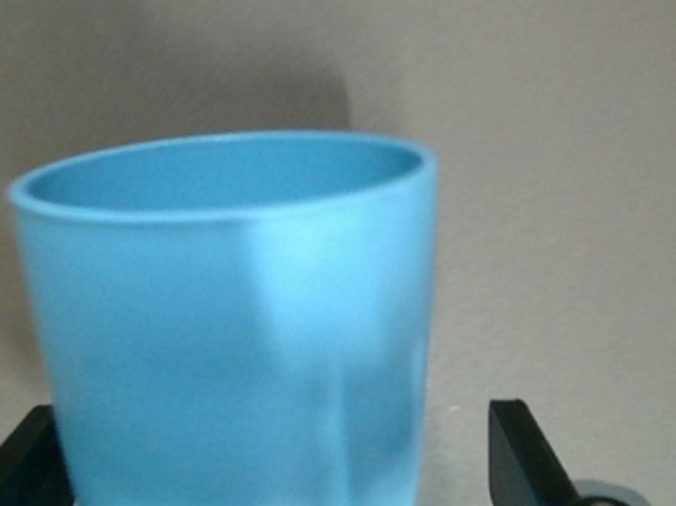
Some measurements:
Prompt: how much do we translate the arm in the plane at right angles to the fingers to target the cup at (236, 340)
Response: I'd say 0.004 m to the left and 0.038 m up.

